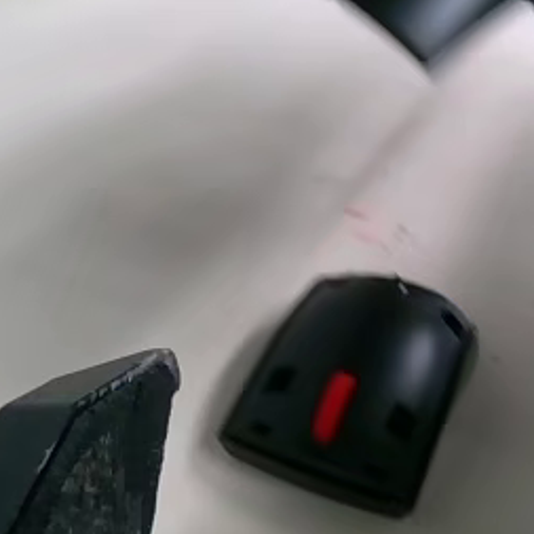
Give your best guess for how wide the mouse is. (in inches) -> around 2.2 inches
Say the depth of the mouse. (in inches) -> around 8.7 inches
